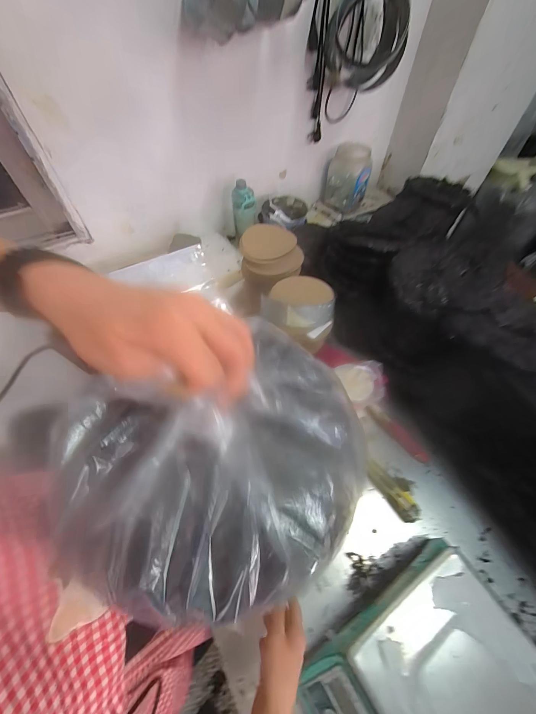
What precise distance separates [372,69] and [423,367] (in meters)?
0.780

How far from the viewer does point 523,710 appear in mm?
367

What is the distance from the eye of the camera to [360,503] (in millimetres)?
595

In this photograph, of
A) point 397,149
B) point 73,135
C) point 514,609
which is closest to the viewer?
point 514,609

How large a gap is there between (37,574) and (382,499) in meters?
0.581

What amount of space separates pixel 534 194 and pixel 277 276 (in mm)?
1197

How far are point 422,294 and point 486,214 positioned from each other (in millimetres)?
1055

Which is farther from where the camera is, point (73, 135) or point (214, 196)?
point (214, 196)

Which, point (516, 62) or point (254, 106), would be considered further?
point (516, 62)

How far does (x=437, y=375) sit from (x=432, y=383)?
19 millimetres

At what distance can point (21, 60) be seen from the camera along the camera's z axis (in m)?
0.636

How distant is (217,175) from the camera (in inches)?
36.29

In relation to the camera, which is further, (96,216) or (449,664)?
(96,216)

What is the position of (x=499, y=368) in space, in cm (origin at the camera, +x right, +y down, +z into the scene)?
(38.9, 1.9, 49.3)

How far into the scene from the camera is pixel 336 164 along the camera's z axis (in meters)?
0.999

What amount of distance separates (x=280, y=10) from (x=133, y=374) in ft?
2.491

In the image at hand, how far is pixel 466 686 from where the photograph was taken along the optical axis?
37.9 cm

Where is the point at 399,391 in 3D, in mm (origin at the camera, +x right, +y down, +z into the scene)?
(312, 81, 695)

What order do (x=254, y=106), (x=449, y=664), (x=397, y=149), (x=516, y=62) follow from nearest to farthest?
(x=449, y=664) → (x=254, y=106) → (x=516, y=62) → (x=397, y=149)

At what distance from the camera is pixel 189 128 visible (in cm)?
79.4

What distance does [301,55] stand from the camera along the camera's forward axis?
2.396ft

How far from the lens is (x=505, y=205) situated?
1.238m

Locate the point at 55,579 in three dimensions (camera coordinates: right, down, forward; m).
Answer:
(-0.149, 0.156, 0.207)
